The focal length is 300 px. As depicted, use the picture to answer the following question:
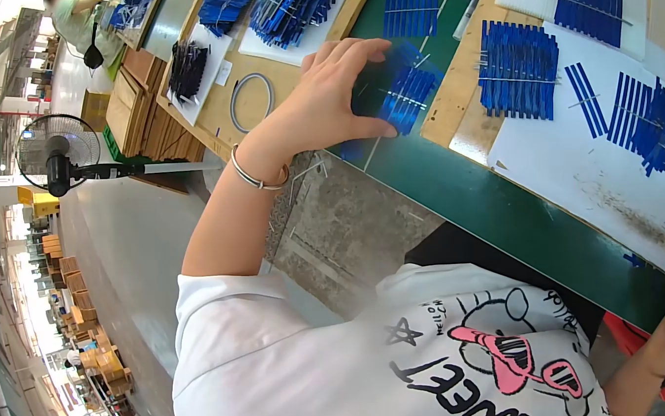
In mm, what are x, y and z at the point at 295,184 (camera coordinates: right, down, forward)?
(-165, -104, 1343)

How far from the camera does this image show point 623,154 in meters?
0.168

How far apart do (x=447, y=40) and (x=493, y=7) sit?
64mm

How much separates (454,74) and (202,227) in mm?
289

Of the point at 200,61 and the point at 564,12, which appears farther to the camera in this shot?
the point at 200,61

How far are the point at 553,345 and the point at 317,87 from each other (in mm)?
351

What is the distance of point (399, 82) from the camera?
0.295m

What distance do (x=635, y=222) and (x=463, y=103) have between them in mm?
203

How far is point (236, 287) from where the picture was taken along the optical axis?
0.281m

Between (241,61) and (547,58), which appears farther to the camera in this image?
(241,61)

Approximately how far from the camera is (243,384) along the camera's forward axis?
0.181m

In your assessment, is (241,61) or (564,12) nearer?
(564,12)

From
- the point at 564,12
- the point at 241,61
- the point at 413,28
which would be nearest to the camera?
the point at 564,12

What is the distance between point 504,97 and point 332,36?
0.680ft

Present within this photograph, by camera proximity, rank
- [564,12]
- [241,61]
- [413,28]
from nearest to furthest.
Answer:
[564,12] < [413,28] < [241,61]

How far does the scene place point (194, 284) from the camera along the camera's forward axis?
0.923 feet

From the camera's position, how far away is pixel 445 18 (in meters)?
0.260

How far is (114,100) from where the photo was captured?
4.402 feet

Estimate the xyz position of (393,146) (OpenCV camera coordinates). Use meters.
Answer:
(0.064, -0.065, 0.312)

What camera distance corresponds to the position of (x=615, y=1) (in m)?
0.135

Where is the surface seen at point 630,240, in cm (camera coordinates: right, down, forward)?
(26.3, 3.9, 17.2)

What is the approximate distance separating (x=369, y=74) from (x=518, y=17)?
175 millimetres

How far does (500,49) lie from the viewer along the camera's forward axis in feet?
0.698
